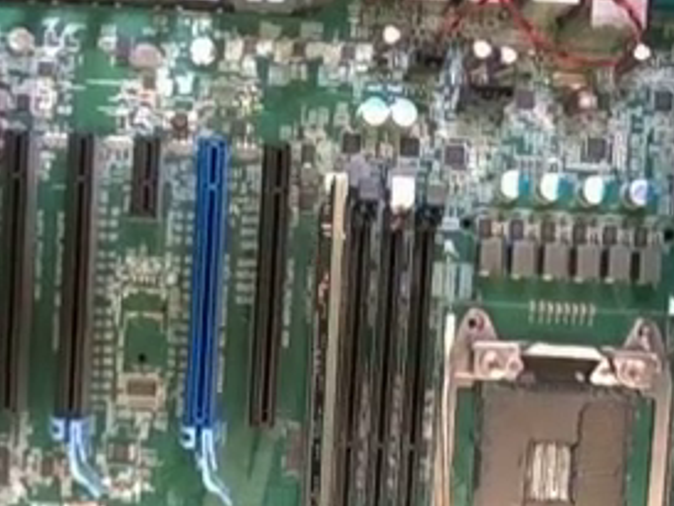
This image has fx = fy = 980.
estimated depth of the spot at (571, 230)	32.6cm.
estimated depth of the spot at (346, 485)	31.1cm.
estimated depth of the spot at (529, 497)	32.0cm.
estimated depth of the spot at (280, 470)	31.1cm.
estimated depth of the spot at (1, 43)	30.5cm.
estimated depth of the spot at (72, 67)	30.8cm.
